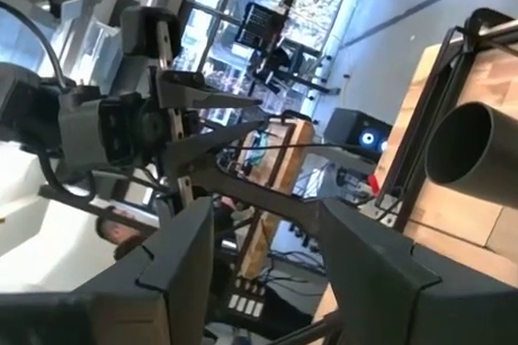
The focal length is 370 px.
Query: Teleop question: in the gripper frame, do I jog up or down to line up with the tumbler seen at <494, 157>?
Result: Down
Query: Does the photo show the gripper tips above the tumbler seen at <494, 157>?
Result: No
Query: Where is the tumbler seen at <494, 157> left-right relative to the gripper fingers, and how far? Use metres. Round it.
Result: Right: 0.19 m
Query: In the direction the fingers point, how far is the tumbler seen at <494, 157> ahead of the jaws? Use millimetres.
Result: 166 mm
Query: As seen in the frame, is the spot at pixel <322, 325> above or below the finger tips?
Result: Below
